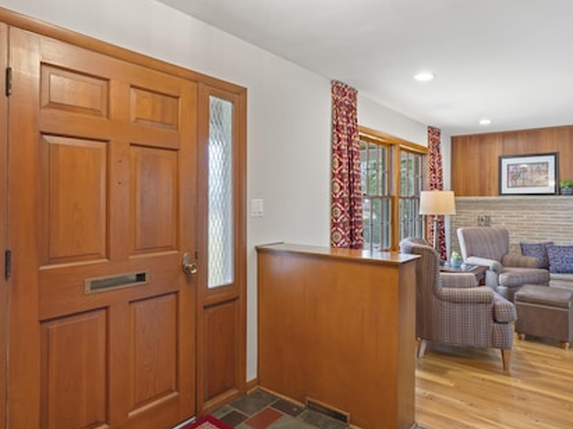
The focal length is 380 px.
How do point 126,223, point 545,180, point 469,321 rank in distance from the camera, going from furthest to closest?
point 545,180
point 469,321
point 126,223

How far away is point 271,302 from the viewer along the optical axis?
107 inches

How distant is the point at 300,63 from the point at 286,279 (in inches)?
68.2

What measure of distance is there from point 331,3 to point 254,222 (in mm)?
1471

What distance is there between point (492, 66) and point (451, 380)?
2.54 meters

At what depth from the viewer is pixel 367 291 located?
2188 mm

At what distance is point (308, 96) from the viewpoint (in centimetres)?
323

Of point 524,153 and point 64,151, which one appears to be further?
point 524,153

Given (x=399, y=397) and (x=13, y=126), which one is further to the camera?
(x=399, y=397)

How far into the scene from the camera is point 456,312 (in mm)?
2988

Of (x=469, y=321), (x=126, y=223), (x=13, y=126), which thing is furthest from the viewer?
(x=469, y=321)

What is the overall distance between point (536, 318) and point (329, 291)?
230 cm

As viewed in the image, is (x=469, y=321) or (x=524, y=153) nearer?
(x=469, y=321)

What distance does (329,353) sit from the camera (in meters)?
2.38

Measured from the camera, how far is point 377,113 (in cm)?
432

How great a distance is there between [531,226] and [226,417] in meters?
5.35

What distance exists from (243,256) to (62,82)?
4.69ft

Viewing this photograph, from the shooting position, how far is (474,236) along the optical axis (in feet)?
16.6

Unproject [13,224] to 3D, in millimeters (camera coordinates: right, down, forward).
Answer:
(-1129, 42, 1671)

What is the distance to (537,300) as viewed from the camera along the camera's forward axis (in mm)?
3353

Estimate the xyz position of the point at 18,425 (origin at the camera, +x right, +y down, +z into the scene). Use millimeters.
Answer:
(-1118, 888, 1706)

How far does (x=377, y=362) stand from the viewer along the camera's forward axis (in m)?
2.16

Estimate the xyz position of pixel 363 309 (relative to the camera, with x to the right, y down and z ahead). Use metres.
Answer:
(0.45, 0.56, 2.21)
